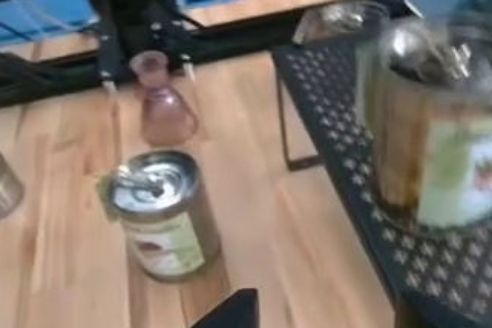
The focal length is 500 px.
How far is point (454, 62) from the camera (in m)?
0.23
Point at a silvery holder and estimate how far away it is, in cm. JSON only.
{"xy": [449, 115], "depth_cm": 21.7}
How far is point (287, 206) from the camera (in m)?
0.48
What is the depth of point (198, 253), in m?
0.42
